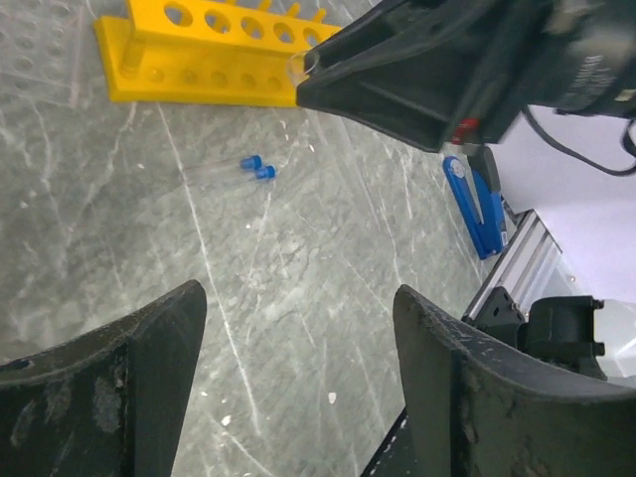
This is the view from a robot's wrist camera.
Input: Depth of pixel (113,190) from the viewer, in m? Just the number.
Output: 0.350
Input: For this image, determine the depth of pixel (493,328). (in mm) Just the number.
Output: 522
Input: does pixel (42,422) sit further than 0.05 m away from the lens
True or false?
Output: true
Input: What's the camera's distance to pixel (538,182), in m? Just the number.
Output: 0.682
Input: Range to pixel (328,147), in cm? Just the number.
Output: 49.7
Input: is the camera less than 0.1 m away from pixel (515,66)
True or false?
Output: false
